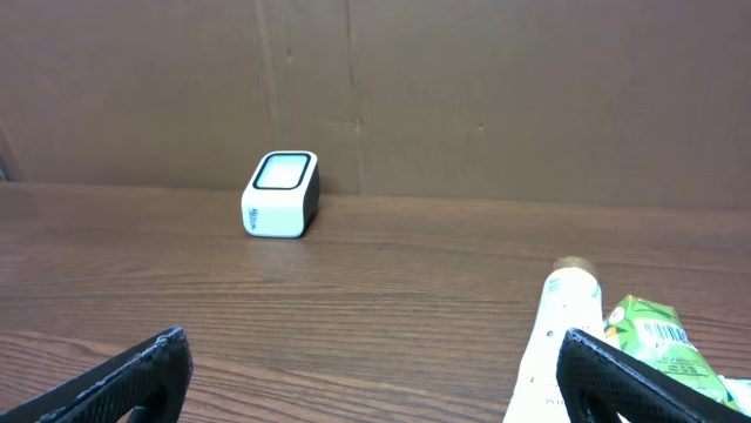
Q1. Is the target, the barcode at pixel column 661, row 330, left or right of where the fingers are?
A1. right

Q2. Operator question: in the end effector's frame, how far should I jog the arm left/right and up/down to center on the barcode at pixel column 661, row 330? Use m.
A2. 0.205 m right / 0.119 m down

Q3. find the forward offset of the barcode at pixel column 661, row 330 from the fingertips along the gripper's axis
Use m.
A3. 0.139 m

